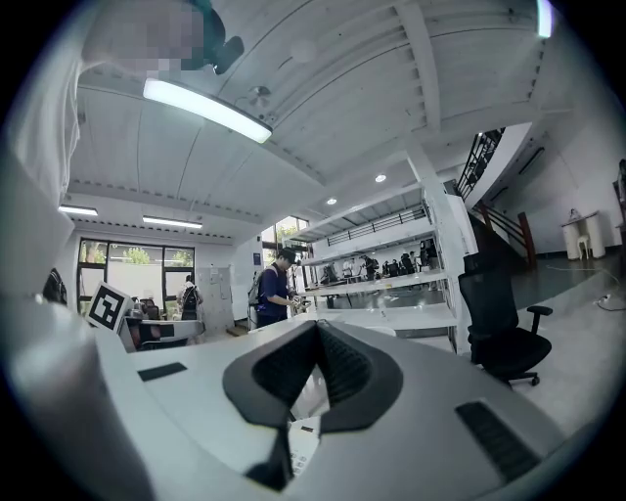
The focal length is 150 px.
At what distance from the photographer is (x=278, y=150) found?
1.684 meters

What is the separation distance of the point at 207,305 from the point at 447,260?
4985 millimetres

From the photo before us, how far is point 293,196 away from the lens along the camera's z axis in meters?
2.942

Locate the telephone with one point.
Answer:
(296, 452)

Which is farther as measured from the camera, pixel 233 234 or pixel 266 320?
pixel 233 234

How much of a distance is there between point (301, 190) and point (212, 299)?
3.696 metres

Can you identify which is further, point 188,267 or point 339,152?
point 188,267

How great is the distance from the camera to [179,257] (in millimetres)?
3618

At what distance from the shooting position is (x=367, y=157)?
1974 mm

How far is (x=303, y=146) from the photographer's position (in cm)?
177.4

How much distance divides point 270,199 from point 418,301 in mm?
3965

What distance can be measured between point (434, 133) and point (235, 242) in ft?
18.383

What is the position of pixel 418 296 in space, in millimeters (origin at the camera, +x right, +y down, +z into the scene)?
(2695, 1231, 3341)

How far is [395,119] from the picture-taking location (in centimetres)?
139.4

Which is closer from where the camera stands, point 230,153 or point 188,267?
point 230,153

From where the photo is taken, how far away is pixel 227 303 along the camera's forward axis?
379.7cm

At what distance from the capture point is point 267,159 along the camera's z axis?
188.4 centimetres

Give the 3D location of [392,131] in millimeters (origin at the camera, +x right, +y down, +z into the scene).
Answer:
(1064, -1617, 1585)
